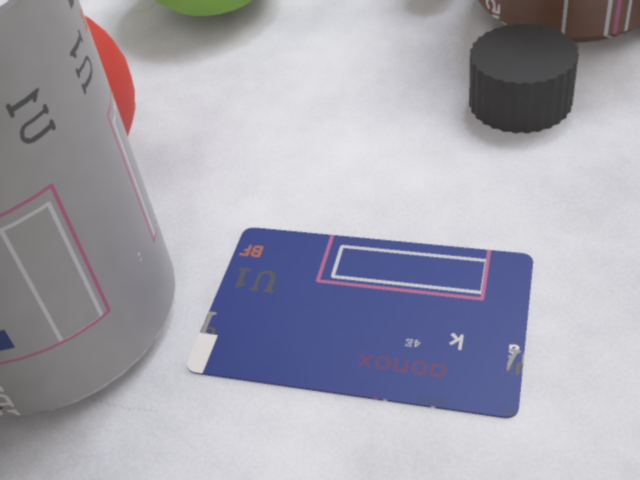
**Camera-to-card at pixel (371, 320) range, in inches?**
Approx. 8.9 in

**Say which is more distant from the camera: the spot at pixel (172, 40) or the spot at pixel (322, 293).**
The spot at pixel (172, 40)

**Can you see whether the spot at pixel (415, 376) or the spot at pixel (189, 256) is farther from the camera?**
The spot at pixel (189, 256)

**Is the cap at pixel (522, 77) out past 5 in from the camera?**
Yep

**Hey, which is nearer the camera, the spot at pixel (540, 113) or the spot at pixel (55, 288)?**
The spot at pixel (55, 288)

